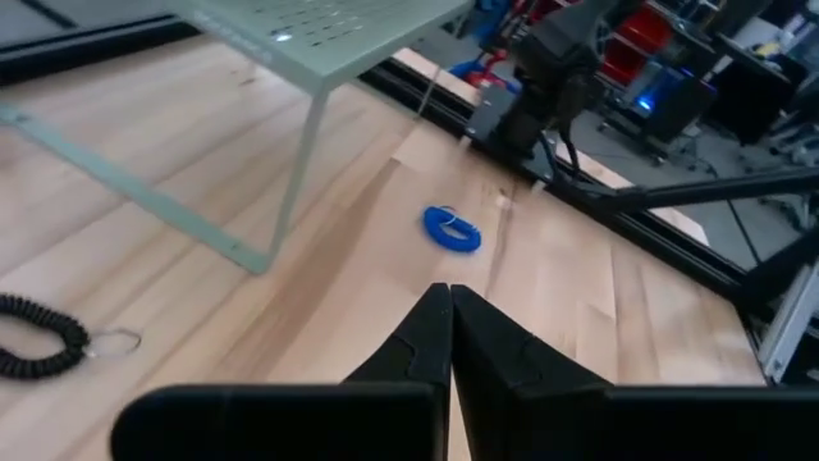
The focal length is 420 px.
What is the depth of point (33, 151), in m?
0.271
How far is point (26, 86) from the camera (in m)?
0.303
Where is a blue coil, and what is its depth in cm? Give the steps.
Pixel: (451, 231)
Opposite edges: (424, 212), (476, 249)
Size in pixels = √((476 − 424)² + (249 − 212)²) = 64 px
Real size ≈ 5.9 cm
Distance from the camera = focal length × real size / size in pixels = 420 × 5.9 / 64 = 38.7 cm
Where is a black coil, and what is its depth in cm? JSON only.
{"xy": [37, 339], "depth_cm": 20.1}
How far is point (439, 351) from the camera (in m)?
0.069
